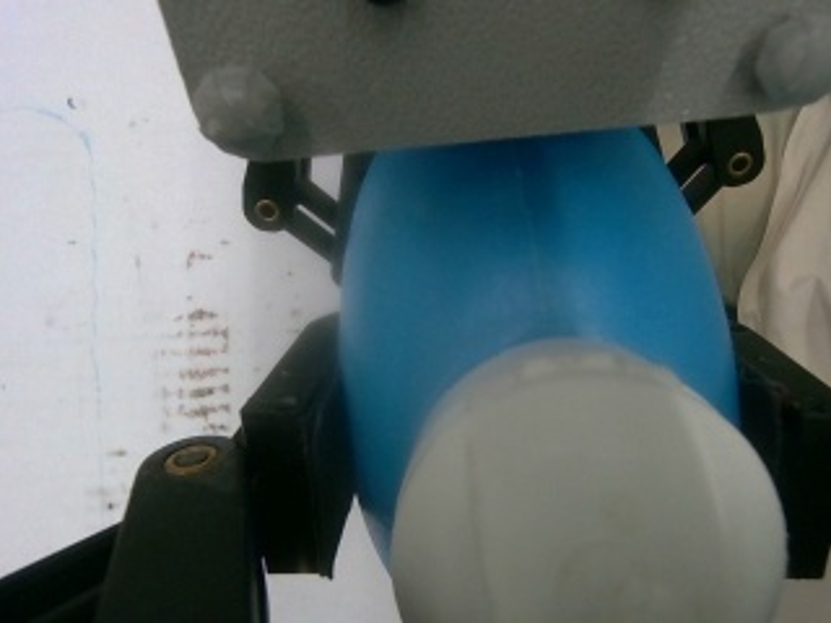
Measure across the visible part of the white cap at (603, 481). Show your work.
Physical span ≈ 3.7 cm
Edge pixels: (406, 481), (769, 481)
Span in the image = 769 - 406 = 363 px
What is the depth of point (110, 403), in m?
0.33
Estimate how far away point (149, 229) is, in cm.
32.3
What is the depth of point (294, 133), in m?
0.07
